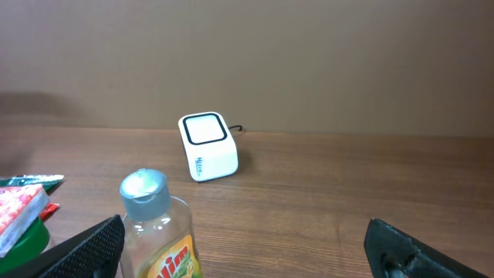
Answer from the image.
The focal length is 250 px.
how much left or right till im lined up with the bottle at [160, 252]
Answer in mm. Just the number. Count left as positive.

61

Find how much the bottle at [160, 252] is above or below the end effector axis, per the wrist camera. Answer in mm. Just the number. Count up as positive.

-78

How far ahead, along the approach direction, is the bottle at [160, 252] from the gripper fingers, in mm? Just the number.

58

